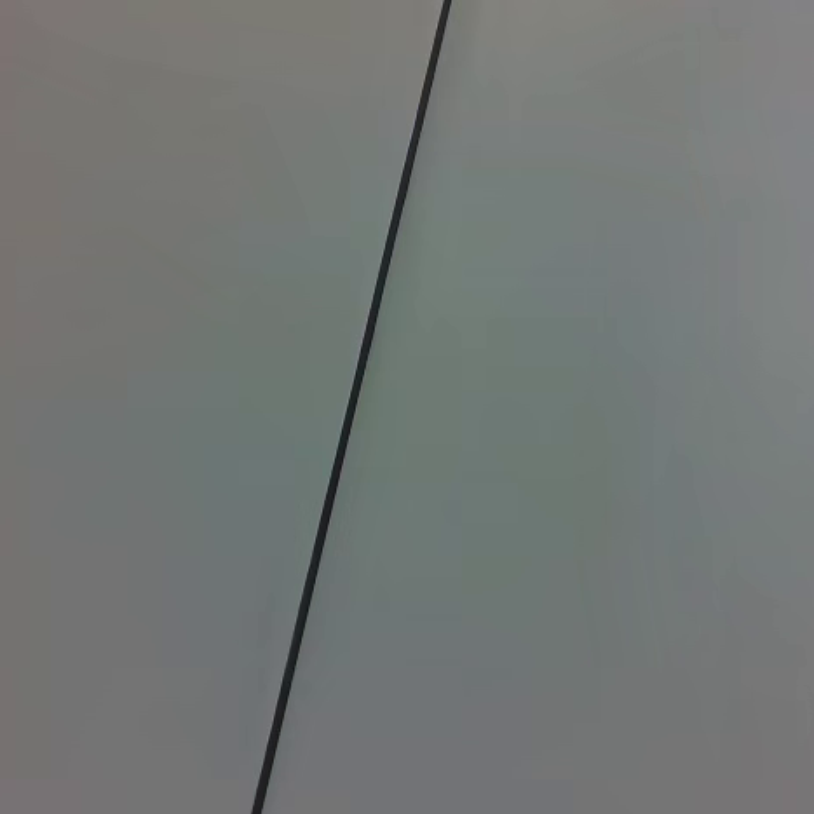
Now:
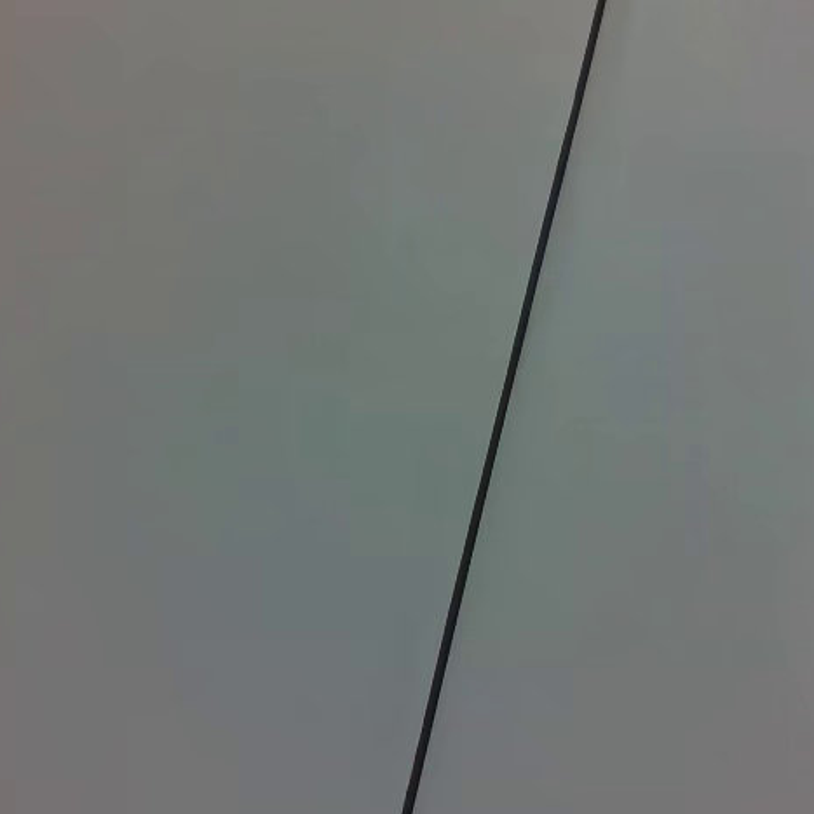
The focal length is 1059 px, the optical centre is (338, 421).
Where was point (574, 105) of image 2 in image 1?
[413, 132]
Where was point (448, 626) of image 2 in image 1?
[293, 634]
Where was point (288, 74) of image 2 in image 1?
[136, 93]
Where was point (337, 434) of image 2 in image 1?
[185, 449]
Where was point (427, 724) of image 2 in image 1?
[273, 730]
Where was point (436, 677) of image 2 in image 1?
[281, 684]
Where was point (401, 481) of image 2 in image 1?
[248, 495]
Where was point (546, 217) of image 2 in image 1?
[387, 238]
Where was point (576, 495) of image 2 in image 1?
[415, 505]
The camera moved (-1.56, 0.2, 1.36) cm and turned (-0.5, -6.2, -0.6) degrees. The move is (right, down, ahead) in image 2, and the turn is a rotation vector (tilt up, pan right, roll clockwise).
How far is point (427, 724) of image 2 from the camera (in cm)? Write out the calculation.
In image 1: (273, 730)
Lens distortion: small
Without the rotation = (273, 730) rotated by (0.5, 6.2, 0.6) degrees = (385, 720)
Parallax in x = 385 - 427 = -42 px
Pixels from centre = 385 - 338 = 47 px
Depth = (focal length * move right - pixels from centre * move ahead) / parallax = (1059 * (-1.56) - 47 * 1.36) / (-42) = (-1652.04 - 63.92) / (-42) = -1715.96 / (-42) = 40.9 cm
